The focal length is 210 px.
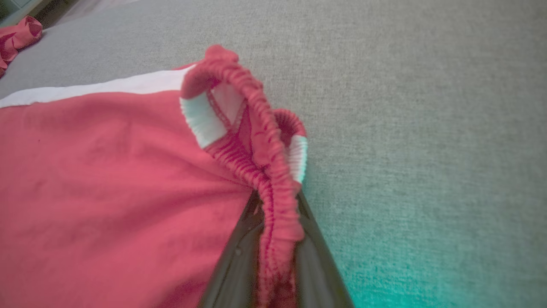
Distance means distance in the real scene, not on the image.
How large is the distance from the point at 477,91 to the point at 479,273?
88 millimetres

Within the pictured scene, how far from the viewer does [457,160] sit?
9.2cm

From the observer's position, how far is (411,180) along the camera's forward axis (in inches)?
3.67

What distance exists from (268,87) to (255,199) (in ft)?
0.254

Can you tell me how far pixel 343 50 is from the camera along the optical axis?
0.132m

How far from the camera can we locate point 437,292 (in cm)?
7.7

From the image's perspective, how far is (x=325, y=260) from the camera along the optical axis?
62 mm

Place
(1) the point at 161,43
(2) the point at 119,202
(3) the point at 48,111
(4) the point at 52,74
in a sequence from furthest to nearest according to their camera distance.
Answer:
(4) the point at 52,74 → (1) the point at 161,43 → (3) the point at 48,111 → (2) the point at 119,202

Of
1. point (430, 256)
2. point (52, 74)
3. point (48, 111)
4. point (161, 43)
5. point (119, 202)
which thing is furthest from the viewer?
point (52, 74)

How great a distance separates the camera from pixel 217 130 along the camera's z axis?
0.090 meters

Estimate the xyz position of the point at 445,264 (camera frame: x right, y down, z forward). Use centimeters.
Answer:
(6.7, 3.7, 7.9)

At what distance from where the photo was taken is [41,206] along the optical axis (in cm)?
11.4

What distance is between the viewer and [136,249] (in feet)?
0.316

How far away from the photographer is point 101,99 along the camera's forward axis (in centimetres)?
12.5

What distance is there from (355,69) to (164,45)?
160mm

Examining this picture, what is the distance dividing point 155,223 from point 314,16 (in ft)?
0.569

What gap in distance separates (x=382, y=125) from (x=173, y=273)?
11.9 centimetres

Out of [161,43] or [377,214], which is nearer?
[377,214]

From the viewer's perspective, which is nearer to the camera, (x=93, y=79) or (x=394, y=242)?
(x=394, y=242)

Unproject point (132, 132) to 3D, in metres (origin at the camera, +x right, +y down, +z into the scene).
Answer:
(-0.082, -0.022, 0.120)

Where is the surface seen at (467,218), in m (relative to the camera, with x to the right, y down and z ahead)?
(0.079, 0.019, 0.083)

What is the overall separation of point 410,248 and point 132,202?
12.7 cm

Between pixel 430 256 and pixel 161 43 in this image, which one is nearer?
pixel 430 256
